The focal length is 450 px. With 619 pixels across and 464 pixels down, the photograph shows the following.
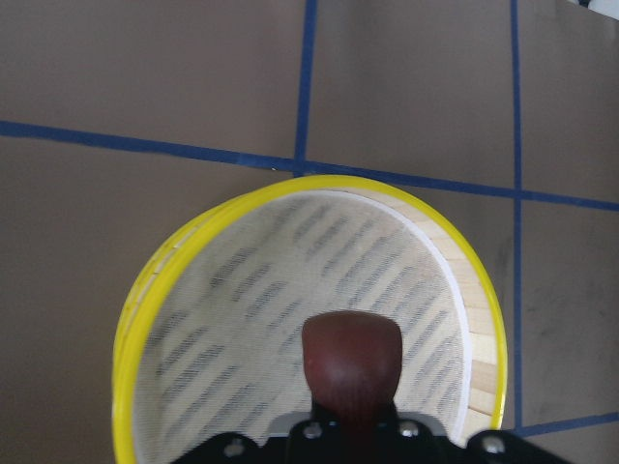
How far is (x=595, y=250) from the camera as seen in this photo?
0.50 metres

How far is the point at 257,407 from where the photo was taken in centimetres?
27.3

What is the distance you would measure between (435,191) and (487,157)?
76mm

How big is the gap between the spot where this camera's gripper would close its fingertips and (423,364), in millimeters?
148

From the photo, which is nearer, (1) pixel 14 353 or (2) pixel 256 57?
(1) pixel 14 353

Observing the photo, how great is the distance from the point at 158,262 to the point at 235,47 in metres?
0.18

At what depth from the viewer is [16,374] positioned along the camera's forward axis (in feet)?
0.91

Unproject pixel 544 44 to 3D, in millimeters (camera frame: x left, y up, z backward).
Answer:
(-253, 205, -490)

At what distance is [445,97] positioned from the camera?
429 mm

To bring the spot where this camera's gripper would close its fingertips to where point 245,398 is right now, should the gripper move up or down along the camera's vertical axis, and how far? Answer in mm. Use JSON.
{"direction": "down", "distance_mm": 43}

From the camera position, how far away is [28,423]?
27.8 centimetres

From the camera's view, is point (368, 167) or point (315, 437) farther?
point (368, 167)

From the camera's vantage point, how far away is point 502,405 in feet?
0.89

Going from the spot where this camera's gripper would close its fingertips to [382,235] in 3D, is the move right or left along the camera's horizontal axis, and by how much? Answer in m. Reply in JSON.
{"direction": "right", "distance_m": 0.032}

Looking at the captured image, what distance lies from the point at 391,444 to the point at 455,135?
0.37 meters

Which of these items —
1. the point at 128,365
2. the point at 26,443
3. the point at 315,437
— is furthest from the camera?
the point at 26,443

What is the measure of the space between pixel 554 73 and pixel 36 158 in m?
0.51

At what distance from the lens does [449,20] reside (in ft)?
1.44

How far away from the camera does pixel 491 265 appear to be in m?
0.44

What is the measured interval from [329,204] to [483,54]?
292 mm

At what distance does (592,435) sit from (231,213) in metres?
0.48

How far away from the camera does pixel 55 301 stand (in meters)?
0.29

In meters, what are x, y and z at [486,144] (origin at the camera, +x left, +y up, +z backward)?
(-0.171, 0.086, -0.445)

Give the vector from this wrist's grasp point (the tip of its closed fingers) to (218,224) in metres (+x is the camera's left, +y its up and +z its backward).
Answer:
(0.060, 0.062, -0.067)

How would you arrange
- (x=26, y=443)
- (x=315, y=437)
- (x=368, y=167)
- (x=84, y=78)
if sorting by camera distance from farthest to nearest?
(x=368, y=167), (x=84, y=78), (x=26, y=443), (x=315, y=437)

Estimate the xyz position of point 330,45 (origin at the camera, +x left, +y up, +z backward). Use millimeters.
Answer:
(-14, 159, -383)

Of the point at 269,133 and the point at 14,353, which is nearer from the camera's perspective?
the point at 14,353
